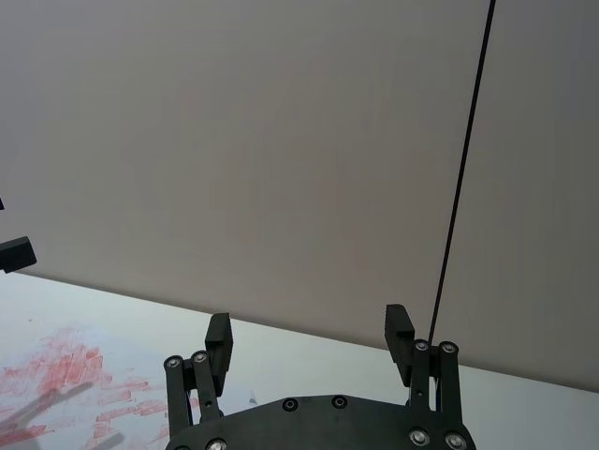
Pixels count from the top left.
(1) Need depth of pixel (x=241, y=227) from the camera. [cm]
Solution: 46.5 cm.
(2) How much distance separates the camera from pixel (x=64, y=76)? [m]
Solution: 0.478 m.
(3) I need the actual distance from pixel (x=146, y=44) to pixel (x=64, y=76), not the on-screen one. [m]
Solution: 0.145 m.
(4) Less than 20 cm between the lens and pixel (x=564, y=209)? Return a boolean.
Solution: False
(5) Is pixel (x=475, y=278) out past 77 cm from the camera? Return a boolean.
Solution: False
